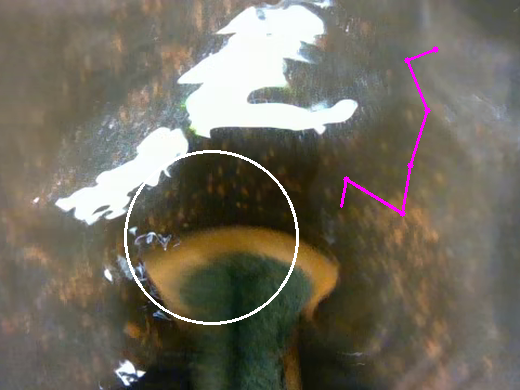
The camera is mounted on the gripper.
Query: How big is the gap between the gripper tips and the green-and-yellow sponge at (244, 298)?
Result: roughly 22mm
